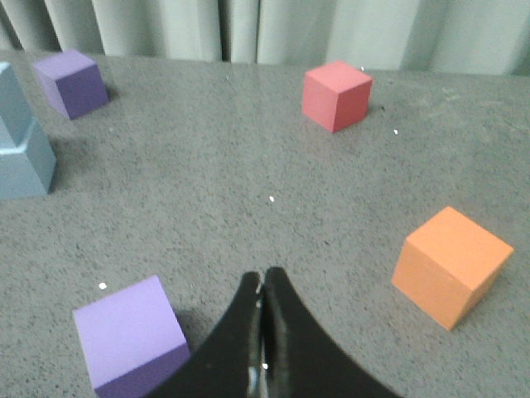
Down or up in the picture: which way must the orange cube at (451, 260) go to end up at the red cube at (335, 87)?
1) up 2) down
=> 1) up
With fingers that open to 40mm, is the red cube at (335, 87) too wide for the gripper to close around it?
1) No 2) Yes
=> 2) Yes
with the orange cube at (451, 260) as reference, is the pale blue block at (28, 163) up or down in the image
1) up 2) down
=> 1) up
Horizontal position check: is the red cube at (335, 87) right or left of the orange cube at (451, 260) in the image?
1) left 2) right
=> 1) left
In comparison with the orange cube at (451, 260), is the pale blue block at (28, 163) positioned left or right in the photo?
1) left 2) right
=> 1) left
